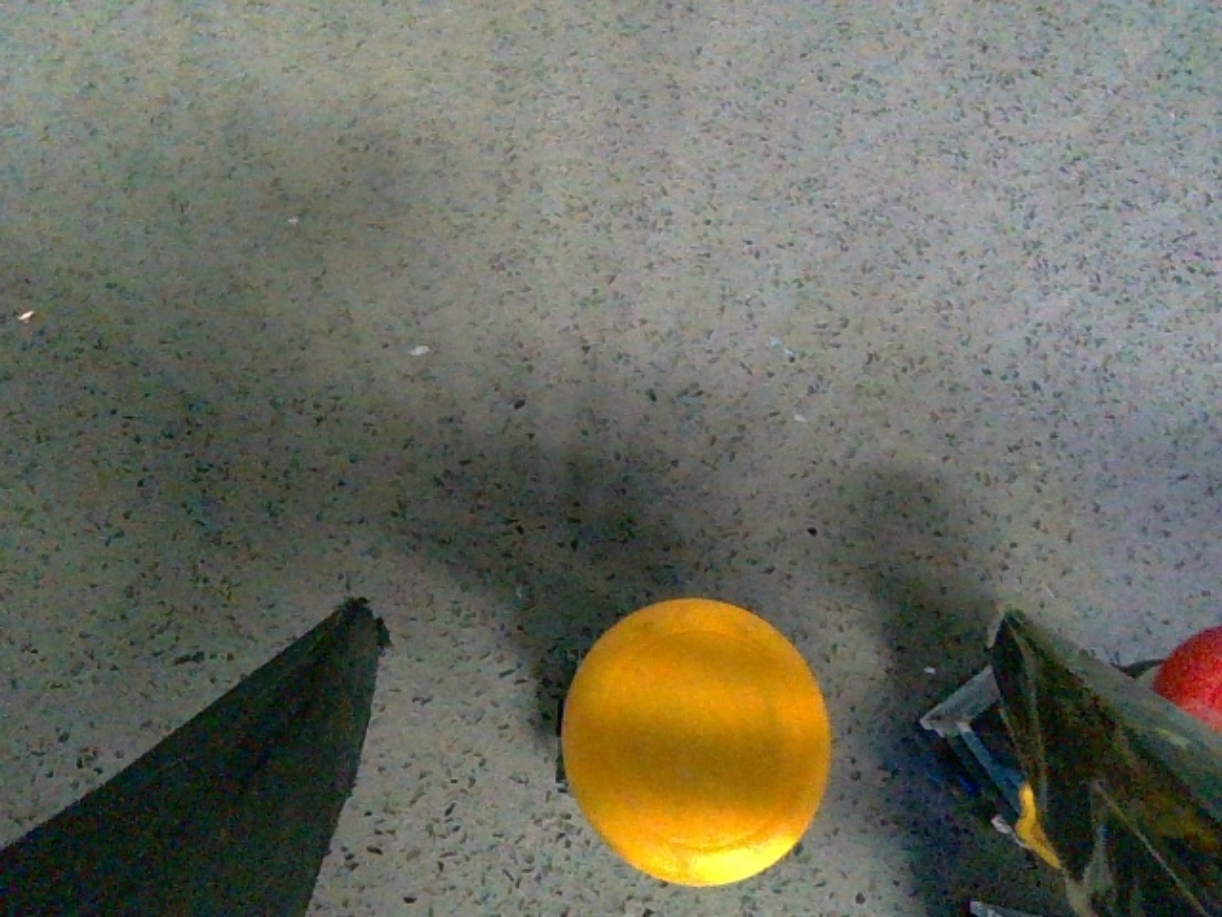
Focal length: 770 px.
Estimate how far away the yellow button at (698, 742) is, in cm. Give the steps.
Physical size ≈ 3.8 cm
Opposite edges: (562, 742), (831, 742)
Size in the image = 831 − 562 = 269 px
Depth = focal length × physical size ÷ size in the image = 770 × 3.8 ÷ 269 = 10.9 cm
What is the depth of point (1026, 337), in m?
0.223
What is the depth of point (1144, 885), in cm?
7.5
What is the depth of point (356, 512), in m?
0.191
